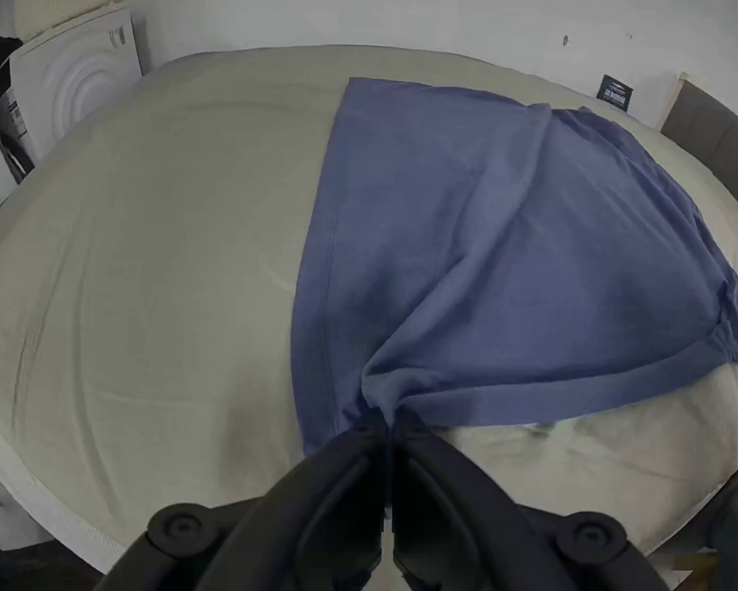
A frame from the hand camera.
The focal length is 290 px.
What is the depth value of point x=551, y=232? 20.7 centimeters
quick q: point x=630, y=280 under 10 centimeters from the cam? Nope
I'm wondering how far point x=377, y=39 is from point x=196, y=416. 110.8 centimeters
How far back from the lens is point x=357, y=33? 72.1 centimeters
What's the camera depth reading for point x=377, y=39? 73.4 centimeters
